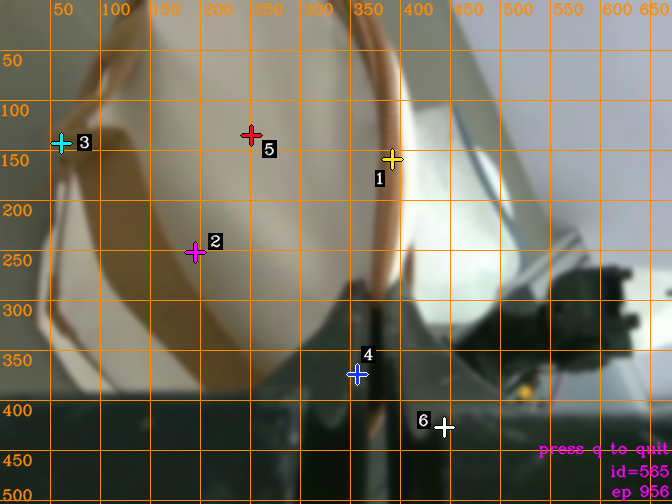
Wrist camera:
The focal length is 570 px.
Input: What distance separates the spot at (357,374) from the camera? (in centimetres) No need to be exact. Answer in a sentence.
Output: The camera is 9 cm from the spot at (357,374).
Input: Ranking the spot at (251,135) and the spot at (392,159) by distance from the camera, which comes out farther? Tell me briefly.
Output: Probably the spot at (251,135).
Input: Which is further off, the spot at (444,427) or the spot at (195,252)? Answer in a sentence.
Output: The more distant is the spot at (195,252).
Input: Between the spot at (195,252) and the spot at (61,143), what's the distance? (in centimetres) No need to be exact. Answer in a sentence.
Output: That's roughly 5 cm.
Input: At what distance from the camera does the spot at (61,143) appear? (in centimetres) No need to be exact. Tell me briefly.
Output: Close to 17 cm.
